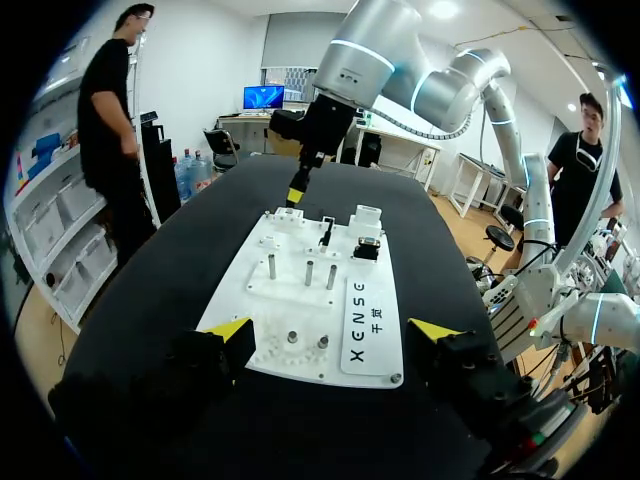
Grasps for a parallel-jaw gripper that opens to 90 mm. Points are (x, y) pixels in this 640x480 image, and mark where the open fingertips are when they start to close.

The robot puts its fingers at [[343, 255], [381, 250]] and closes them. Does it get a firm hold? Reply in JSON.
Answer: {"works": true}

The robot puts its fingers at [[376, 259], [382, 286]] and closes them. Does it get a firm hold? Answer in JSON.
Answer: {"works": false, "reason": "finger_hits_object"}

